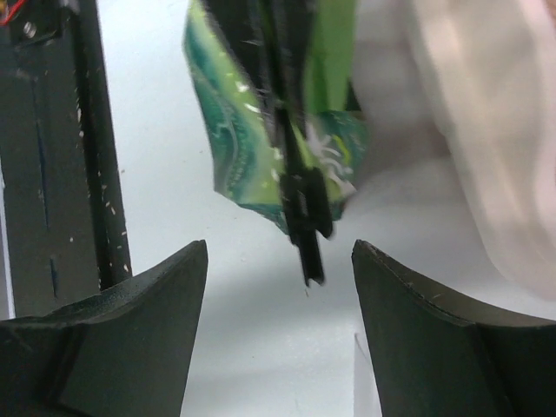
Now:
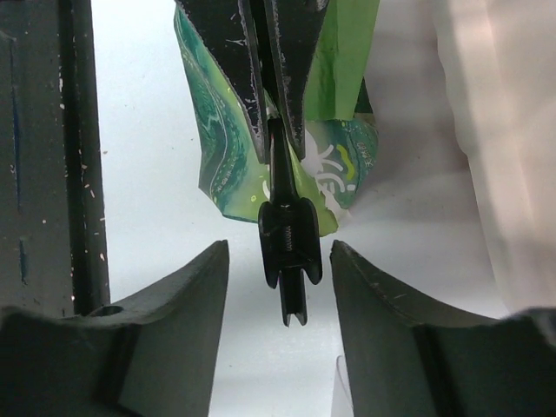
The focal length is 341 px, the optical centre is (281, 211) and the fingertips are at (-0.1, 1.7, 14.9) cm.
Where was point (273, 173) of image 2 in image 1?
[285, 150]
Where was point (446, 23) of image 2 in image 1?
[413, 22]
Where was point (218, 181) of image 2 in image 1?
[232, 178]
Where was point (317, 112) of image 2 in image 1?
[314, 107]
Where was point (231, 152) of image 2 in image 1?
[241, 152]
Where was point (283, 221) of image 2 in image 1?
[298, 190]
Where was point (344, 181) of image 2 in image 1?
[342, 165]
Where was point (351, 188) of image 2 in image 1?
[349, 171]
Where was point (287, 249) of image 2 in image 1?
[303, 214]
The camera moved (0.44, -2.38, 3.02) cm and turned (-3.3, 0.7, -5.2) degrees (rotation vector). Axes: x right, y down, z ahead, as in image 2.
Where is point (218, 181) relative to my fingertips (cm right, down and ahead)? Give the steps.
Same point in image 1: (232, 178)
Lens distortion: small
Without the rotation = (232, 178) rotated by (3.3, -0.7, 5.2) degrees = (231, 153)
Parallax in y = 153 - 181 = -28 px
Pixels from centre = 153 - 211 = -58 px
Depth = (focal length * move down - pixels from centre * move ahead) / parallax = (341 * (-2.38) - (-58) * 3.02) / (-28) = (-811.58 - (-175.16)) / (-28) = -636.42 / (-28) = 22.7 cm
Right of the camera = (x - centre x) * depth / focal length = (218 - 281) * 22.7 / 341 = -4.2 cm
Down from the camera = (y - centre y) * depth / focal length = (181 - 211) * 22.7 / 341 = -2.0 cm
From the fingertips = (right, down, depth) - fingertips = (-4.2, -2.0, 22.7) - (-0.1, 1.7, 14.9) = (-4.1, -3.7, 7.8) cm
Would the fingertips close on that exact spot? no
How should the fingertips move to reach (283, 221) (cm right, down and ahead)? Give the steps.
Same point in image 1: (298, 190)
Lens distortion: small
Without the rotation = (298, 190) rotated by (3.3, -0.7, 5.2) degrees = (297, 172)
Parallax in y = 172 - 221 = -49 px
Pixels from centre = 172 - 211 = -39 px
Depth = (focal length * move down - pixels from centre * move ahead) / parallax = (341 * (-2.38) - (-39) * 3.02) / (-49) = (-811.58 - (-117.78)) / (-49) = -693.8 / (-49) = 14.2 cm
Right of the camera = (x - centre x) * depth / focal length = (283 - 281) * 14.2 / 341 = 0.1 cm
Down from the camera = (y - centre y) * depth / focal length = (221 - 211) * 14.2 / 341 = 0.4 cm
From the fingertips = (right, down, depth) - fingertips = (0.1, 0.4, 14.2) - (-0.1, 1.7, 14.9) = (0.2, -1.3, -0.7) cm
Would the fingertips close on that exact spot? maybe
